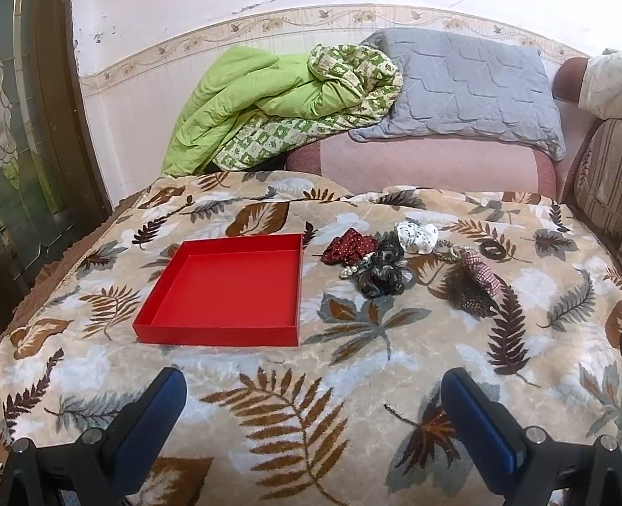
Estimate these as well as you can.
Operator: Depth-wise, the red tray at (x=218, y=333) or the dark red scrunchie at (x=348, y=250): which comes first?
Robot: The red tray
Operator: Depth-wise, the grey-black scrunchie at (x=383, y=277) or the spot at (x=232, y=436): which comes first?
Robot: The spot at (x=232, y=436)
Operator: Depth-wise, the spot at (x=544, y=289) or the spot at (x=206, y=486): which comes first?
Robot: The spot at (x=206, y=486)
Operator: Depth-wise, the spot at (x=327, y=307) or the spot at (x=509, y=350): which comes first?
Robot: The spot at (x=509, y=350)
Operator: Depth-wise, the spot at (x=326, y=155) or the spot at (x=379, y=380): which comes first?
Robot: The spot at (x=379, y=380)
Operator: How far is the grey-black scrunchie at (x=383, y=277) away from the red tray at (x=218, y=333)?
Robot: About 24.3 cm
